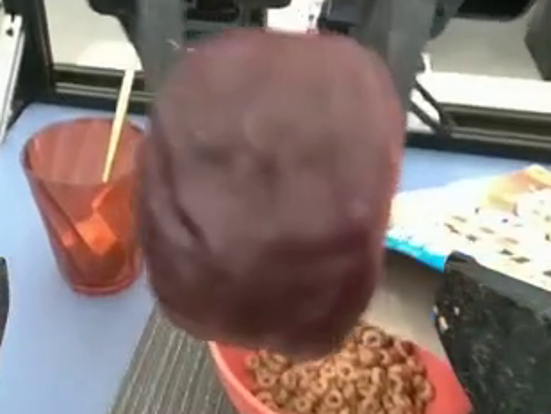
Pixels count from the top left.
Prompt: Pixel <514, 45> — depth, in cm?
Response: I'd estimate 294.5 cm.

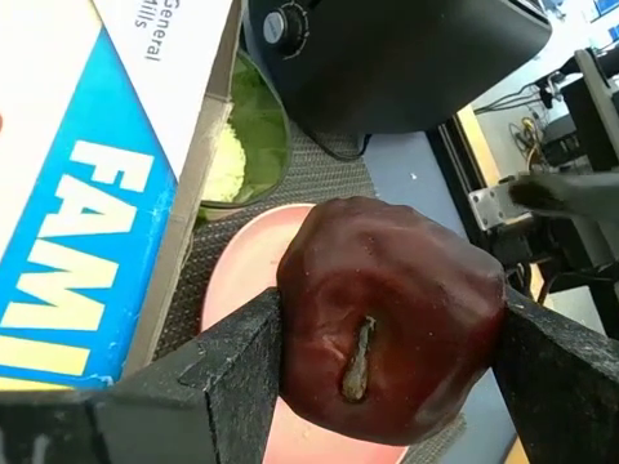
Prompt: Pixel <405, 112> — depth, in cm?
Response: I'd estimate 38.8 cm.

